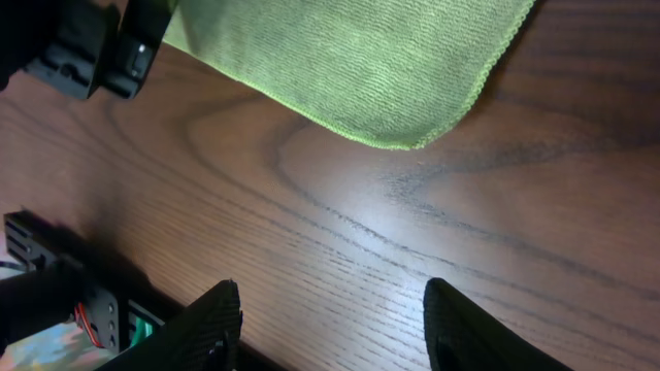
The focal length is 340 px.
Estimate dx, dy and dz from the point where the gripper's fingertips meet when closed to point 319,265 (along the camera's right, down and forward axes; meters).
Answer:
(-0.005, 0.019, 0.127)

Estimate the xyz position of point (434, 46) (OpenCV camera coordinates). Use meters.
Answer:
(0.053, -0.068, 0.165)

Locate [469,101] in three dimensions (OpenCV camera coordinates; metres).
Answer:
(0.069, -0.040, 0.161)

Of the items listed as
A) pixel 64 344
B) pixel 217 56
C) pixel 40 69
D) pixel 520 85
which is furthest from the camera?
pixel 64 344

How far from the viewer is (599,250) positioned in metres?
0.143

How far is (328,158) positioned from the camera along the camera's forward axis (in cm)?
20.6

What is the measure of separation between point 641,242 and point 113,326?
40.4 centimetres

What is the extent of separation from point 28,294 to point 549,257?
0.440 metres

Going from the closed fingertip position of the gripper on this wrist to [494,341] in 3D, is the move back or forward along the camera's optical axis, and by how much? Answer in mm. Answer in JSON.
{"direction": "back", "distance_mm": 33}

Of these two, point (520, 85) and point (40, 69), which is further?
point (40, 69)

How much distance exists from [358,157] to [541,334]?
0.420 feet

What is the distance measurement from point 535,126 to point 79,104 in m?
0.416

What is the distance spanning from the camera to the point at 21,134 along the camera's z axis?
446 millimetres

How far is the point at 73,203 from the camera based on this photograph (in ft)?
1.296

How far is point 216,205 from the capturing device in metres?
0.266

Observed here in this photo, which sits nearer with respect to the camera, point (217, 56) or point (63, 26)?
point (63, 26)

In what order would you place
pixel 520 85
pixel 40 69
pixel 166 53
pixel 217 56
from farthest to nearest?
1. pixel 166 53
2. pixel 217 56
3. pixel 40 69
4. pixel 520 85

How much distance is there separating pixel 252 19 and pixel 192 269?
0.691ft

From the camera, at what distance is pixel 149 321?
301mm

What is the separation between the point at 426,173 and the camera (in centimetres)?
17.7

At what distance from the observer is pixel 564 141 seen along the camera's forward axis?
14.4cm

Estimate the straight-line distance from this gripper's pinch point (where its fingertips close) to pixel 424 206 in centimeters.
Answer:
10.3

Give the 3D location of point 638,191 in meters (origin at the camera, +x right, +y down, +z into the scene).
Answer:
(0.126, 0.003, 0.134)

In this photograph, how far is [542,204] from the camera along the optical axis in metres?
0.152

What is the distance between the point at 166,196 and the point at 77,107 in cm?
16.8

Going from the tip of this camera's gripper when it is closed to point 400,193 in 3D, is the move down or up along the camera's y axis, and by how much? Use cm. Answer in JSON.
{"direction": "up", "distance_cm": 3.0}

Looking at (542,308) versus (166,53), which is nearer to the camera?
(542,308)
